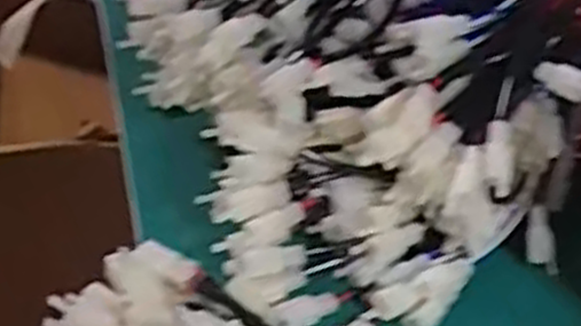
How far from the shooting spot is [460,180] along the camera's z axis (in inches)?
16.54

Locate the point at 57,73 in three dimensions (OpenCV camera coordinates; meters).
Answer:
(-0.263, -0.102, 1.070)

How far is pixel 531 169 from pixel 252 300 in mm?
155

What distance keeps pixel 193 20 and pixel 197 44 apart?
15mm

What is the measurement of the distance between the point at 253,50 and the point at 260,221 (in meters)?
0.099

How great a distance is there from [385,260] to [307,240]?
1.61 inches

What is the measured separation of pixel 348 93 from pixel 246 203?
0.279 feet

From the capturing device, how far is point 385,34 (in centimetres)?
49.8

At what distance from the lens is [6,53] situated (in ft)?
2.479

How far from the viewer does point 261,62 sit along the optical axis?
50.0cm

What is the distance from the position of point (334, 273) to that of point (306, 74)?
10.2 centimetres

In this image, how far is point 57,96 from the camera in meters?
1.092

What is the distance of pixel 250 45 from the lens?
491mm

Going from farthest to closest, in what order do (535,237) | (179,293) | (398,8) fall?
(398,8) > (535,237) > (179,293)

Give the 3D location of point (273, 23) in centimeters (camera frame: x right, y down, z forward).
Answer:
(-0.9, -7.5, 49.4)

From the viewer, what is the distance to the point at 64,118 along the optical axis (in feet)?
3.628

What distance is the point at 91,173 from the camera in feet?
3.197

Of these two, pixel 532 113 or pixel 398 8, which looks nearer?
pixel 532 113

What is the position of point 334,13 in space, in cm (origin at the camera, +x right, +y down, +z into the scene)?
(2.5, -8.5, 51.4)

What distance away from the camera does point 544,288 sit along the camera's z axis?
1.531ft

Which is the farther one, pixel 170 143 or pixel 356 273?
pixel 170 143

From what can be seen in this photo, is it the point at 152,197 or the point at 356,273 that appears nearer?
the point at 356,273

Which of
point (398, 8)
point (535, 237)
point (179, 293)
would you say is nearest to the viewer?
point (179, 293)
